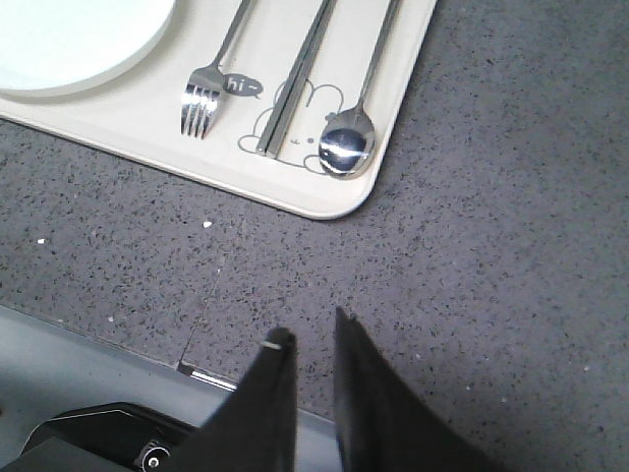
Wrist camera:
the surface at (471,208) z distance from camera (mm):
325
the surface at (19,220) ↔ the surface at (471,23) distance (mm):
348
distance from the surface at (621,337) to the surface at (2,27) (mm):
467
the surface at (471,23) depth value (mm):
384
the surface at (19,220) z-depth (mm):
317
